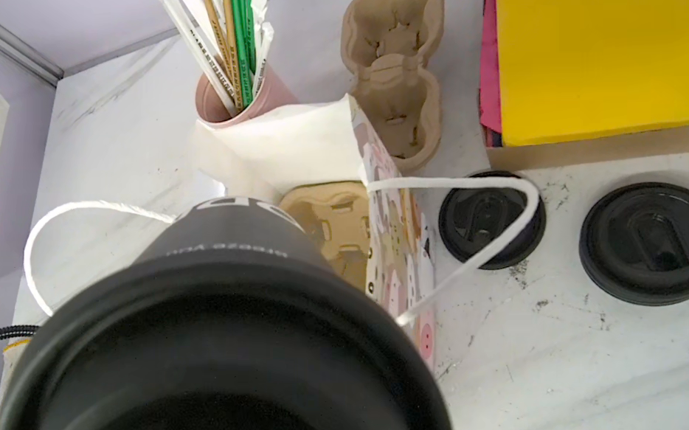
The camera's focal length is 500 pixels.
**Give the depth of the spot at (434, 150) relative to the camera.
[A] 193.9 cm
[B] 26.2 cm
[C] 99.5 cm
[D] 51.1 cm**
[D] 51.1 cm

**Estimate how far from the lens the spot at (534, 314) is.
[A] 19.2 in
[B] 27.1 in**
[A] 19.2 in

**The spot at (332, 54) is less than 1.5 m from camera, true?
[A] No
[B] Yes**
[B] Yes

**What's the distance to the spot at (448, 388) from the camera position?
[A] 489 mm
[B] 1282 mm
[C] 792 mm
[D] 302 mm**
[A] 489 mm

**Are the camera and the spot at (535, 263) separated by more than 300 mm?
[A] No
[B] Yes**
[B] Yes

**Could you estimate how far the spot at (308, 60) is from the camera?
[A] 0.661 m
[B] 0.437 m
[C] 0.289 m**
[A] 0.661 m

